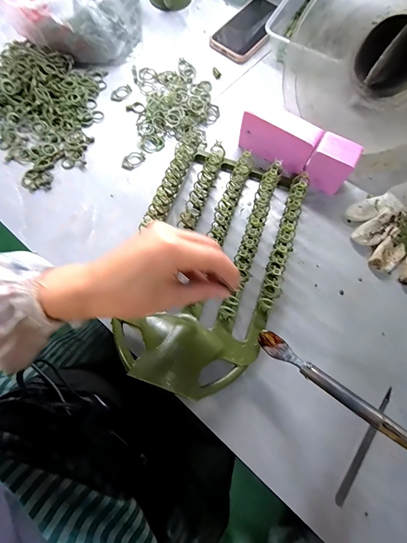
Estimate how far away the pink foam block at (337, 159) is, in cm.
41.3
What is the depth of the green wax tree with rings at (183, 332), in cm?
36.9
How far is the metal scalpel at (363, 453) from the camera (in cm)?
34.0
